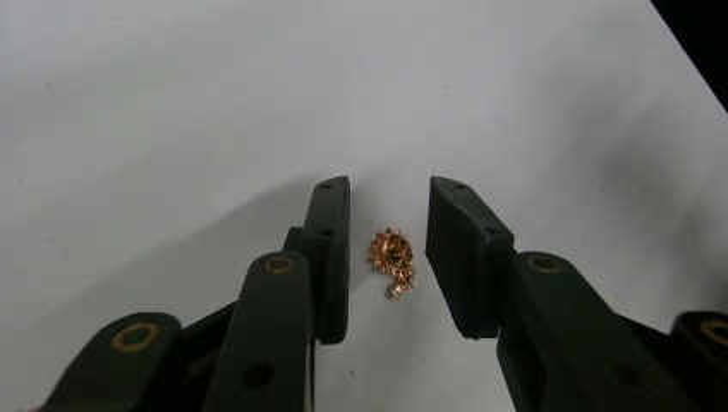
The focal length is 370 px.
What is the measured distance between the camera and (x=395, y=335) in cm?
11.2

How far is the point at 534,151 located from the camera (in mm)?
156

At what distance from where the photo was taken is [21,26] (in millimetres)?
87

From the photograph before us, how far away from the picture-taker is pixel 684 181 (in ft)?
0.67

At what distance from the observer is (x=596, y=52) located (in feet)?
0.64

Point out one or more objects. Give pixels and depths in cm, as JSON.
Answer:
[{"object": "small gold charm", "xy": [392, 261], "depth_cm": 11.6}]

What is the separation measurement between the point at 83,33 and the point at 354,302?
0.10 m

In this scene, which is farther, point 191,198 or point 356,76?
point 356,76

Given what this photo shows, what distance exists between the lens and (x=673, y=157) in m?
0.20

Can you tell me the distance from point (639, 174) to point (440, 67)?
0.12 metres

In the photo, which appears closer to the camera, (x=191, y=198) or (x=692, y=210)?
(x=191, y=198)

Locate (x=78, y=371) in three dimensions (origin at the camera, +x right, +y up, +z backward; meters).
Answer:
(-0.034, -0.020, -0.045)

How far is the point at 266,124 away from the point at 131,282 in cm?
5.4

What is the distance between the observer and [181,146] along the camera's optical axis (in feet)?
0.32

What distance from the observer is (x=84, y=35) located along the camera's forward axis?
0.304 ft

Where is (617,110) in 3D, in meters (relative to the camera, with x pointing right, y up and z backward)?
(0.130, 0.049, -0.190)

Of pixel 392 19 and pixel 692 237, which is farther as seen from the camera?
pixel 692 237

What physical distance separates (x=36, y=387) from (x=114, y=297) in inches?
0.82
